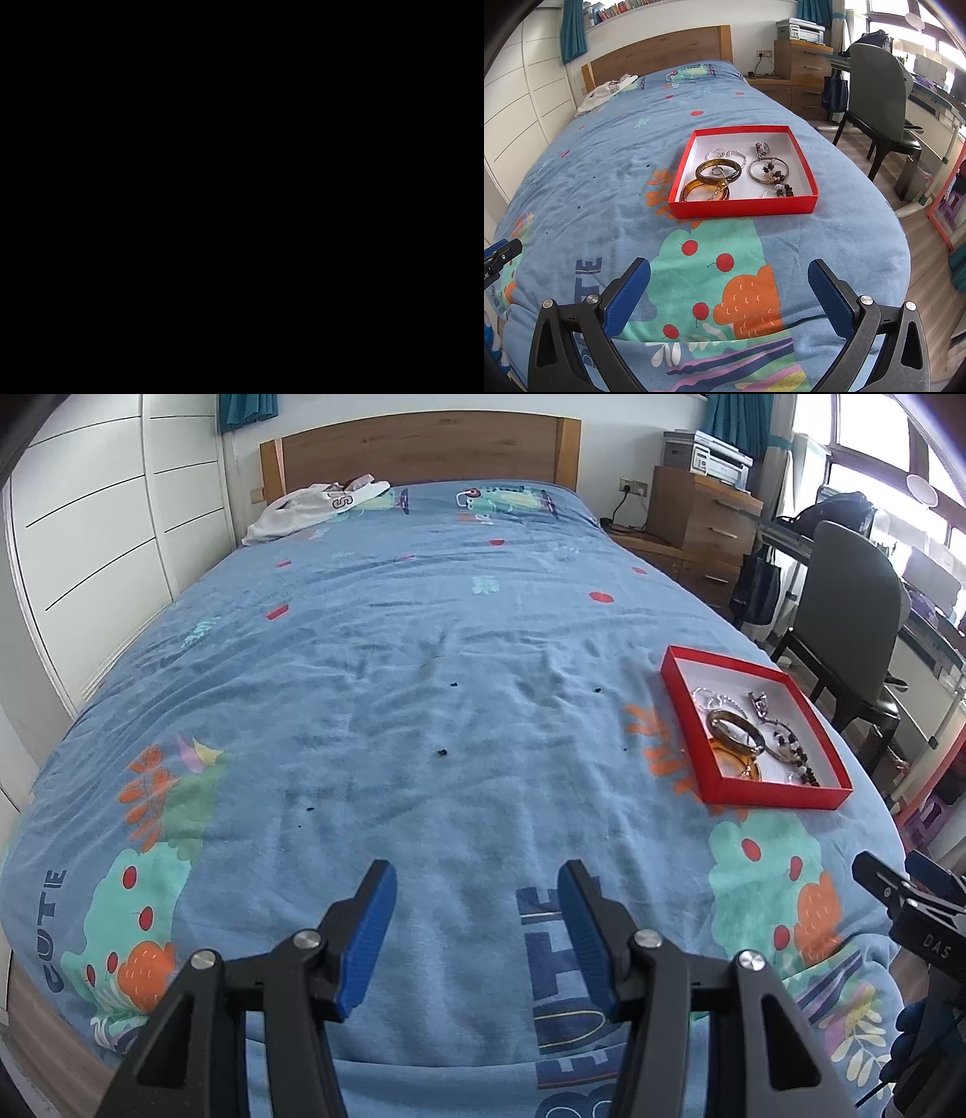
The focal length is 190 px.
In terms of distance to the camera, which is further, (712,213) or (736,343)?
(712,213)

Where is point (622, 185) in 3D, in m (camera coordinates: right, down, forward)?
(-0.209, -0.039, 0.318)

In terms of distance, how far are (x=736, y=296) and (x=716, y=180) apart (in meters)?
0.176

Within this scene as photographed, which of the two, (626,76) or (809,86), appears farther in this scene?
(809,86)

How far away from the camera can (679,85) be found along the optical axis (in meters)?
0.987

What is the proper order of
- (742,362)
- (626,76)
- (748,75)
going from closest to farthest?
(742,362), (626,76), (748,75)

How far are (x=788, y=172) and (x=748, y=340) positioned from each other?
26.7 centimetres

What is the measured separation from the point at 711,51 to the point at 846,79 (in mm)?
1321

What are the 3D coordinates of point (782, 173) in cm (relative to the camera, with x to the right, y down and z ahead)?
(9.3, -5.5, 31.0)

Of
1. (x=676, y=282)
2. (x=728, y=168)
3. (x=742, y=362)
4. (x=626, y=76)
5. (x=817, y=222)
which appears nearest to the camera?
(x=742, y=362)

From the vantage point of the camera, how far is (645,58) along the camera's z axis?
123.9cm

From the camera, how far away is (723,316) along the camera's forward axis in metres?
0.173

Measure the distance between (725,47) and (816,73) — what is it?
2.992 feet

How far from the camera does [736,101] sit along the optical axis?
24.93 inches

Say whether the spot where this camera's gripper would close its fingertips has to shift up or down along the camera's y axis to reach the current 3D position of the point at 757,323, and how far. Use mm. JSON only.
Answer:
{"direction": "down", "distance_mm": 87}

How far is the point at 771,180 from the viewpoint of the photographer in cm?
29.7

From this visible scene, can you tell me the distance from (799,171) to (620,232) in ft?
1.018

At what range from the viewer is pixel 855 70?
608 millimetres

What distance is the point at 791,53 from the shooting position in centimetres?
117.6

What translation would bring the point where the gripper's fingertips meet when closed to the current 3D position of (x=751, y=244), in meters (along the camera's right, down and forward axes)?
(0.025, 0.011, 0.090)

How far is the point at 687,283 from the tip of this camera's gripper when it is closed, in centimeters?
9.9

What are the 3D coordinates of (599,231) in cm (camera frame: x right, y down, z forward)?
(-21.5, 4.4, 25.2)

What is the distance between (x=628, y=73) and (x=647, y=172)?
1788mm

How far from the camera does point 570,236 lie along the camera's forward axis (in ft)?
0.820

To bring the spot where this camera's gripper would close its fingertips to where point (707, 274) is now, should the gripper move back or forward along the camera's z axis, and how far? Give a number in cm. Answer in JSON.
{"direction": "forward", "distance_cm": 7.2}

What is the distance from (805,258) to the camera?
198 millimetres

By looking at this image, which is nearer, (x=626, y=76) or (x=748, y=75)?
(x=626, y=76)
